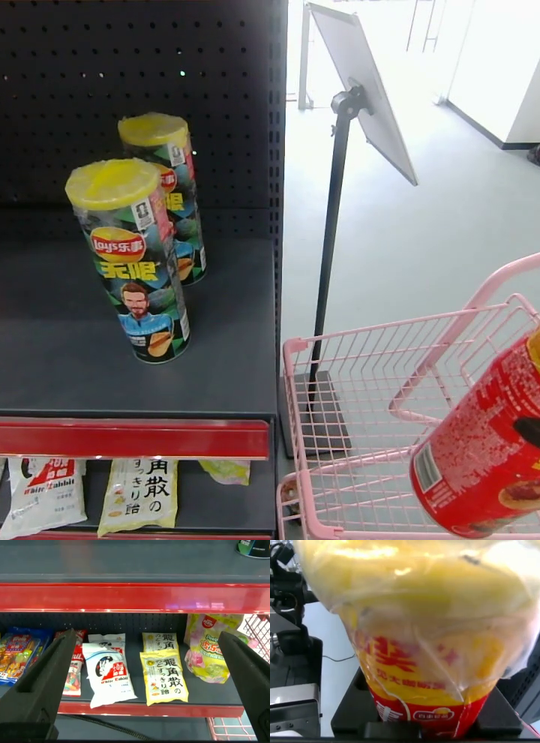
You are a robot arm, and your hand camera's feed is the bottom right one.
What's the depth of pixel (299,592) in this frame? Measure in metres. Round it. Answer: 0.41 metres.
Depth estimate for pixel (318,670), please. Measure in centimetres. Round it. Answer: 50 centimetres.
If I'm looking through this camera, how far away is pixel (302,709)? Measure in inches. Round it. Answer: 16 inches.
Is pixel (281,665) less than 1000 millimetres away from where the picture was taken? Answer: Yes.
